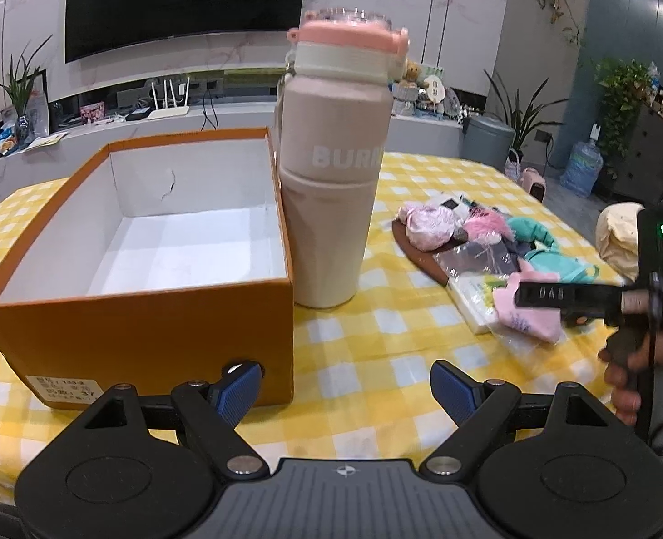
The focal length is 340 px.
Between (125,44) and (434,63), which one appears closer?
(125,44)

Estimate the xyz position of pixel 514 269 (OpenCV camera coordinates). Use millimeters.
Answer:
(214, -1, 361)

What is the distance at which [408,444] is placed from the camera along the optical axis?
222 millimetres

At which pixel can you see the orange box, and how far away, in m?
(162, 337), 0.171 m

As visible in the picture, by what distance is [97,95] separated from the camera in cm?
131.5

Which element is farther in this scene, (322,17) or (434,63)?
(434,63)

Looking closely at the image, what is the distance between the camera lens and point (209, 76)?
1.434 meters

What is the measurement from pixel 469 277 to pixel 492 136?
139.9cm

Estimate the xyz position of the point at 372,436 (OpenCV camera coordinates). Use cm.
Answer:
(2.9, 12.1, 22.6)

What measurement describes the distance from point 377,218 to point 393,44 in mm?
296

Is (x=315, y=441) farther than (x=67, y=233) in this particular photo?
No

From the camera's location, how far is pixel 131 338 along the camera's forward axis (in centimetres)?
16.8

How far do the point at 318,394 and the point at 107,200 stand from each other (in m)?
0.344

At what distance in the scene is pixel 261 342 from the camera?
0.626 ft

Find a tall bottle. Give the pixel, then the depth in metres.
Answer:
(335,164), 0.234 metres

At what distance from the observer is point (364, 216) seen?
275mm

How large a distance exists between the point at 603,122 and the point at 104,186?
9.860 ft

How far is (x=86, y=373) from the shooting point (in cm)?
17.7

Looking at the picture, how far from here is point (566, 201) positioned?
1866 mm
